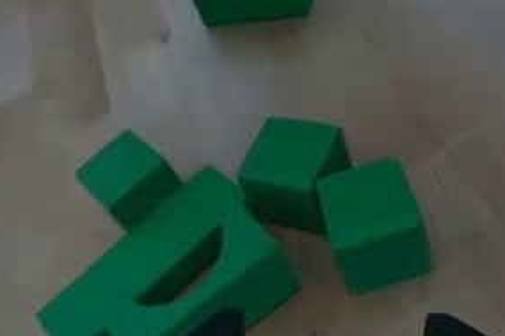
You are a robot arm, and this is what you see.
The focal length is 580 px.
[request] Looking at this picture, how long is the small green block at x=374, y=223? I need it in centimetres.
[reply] approx. 4.0 cm
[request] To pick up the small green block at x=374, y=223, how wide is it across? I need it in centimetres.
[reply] approx. 2.9 cm
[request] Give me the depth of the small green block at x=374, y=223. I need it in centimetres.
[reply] approx. 18.2 cm
